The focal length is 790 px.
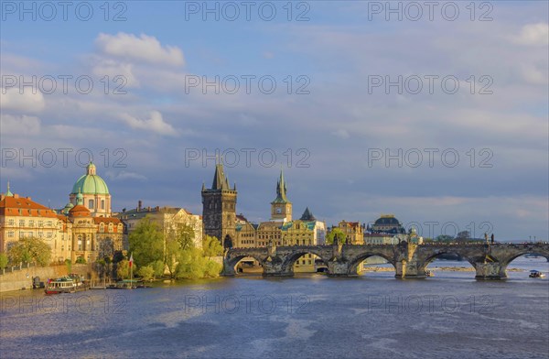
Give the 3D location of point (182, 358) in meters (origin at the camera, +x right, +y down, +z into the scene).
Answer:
(-7.96, 15.48, 68.19)

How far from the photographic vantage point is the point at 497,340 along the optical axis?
78.4 metres

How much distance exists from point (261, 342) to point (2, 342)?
79.3 ft

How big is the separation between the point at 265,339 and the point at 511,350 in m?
23.4

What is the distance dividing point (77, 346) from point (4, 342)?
698 cm

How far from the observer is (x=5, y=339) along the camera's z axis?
245ft

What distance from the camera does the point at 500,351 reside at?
72.2 meters

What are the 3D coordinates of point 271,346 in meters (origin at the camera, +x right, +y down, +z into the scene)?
(-0.30, 15.71, 74.12)

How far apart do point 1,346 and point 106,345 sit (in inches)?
366

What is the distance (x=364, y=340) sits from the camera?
78562 mm

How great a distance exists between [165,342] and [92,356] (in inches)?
386

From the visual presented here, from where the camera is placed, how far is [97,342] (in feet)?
246

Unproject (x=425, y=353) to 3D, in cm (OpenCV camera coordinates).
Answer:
(1373, 1572, 7144)

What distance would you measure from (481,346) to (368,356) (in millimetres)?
12426

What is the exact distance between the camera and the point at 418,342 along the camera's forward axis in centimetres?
7738

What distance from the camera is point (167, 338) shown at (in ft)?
257

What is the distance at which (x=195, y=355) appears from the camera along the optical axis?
69375 mm

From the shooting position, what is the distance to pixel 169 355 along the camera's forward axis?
227 feet
